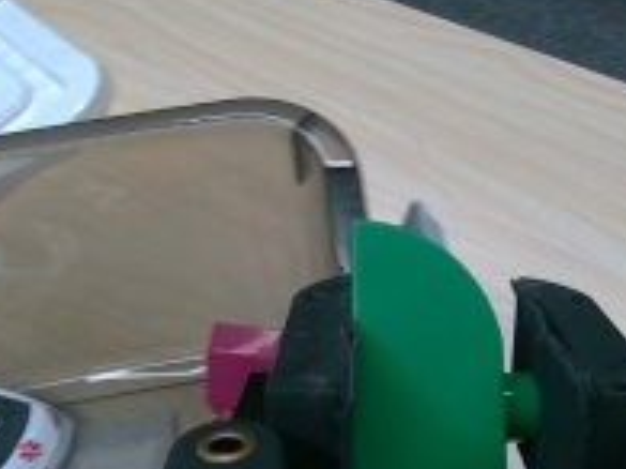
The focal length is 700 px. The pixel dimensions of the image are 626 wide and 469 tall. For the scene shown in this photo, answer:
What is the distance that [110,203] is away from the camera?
0.803 ft

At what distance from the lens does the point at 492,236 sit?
0.33 metres

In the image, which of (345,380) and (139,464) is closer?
(345,380)

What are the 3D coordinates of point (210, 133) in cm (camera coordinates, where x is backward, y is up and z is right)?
(-22.0, 3.1, -3.1)

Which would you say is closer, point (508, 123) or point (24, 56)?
point (508, 123)

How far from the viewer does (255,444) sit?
7.0cm

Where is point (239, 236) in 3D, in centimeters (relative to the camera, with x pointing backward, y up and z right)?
(-26.0, -0.1, -2.6)

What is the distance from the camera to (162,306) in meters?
0.29

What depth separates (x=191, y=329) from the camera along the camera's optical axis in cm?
30.9

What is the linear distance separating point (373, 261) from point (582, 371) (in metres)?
0.03

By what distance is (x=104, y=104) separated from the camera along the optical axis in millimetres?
422

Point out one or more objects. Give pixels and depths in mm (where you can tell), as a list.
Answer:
- magenta block (232, 364)
- green toy brick (428, 422): 85 mm

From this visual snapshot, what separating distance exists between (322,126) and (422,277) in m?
0.12

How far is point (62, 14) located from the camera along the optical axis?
477 millimetres

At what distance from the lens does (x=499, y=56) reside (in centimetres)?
40.6

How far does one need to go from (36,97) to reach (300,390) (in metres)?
0.40

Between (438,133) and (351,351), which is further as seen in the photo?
(438,133)

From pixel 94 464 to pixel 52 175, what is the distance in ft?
0.42
